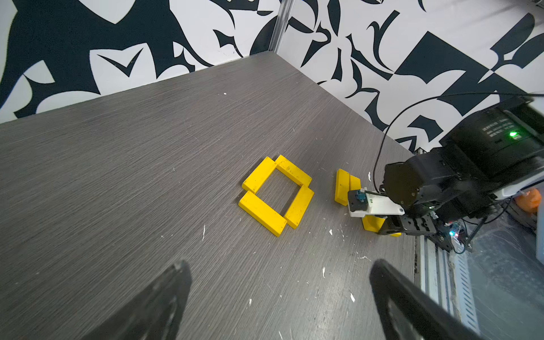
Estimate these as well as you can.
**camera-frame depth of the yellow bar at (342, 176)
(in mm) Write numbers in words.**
Four hundred seventy-five millimetres

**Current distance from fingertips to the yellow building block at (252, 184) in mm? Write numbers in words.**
Two hundred seventy-two millimetres

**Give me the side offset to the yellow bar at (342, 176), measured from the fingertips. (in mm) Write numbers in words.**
Right by one hundred sixty-seven millimetres

